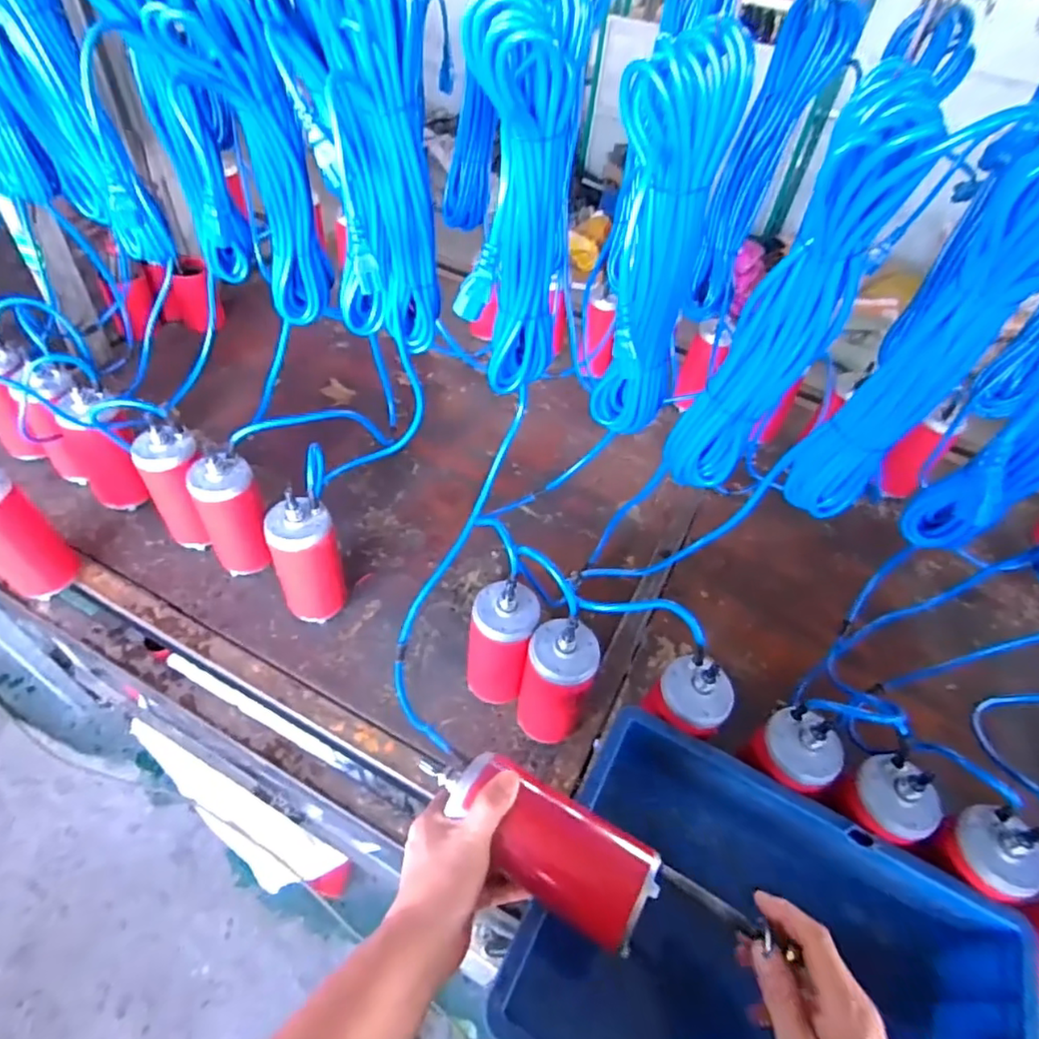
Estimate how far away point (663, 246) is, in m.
0.508
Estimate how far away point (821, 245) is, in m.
0.470
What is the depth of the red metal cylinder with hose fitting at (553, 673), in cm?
68.4
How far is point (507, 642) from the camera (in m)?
0.683
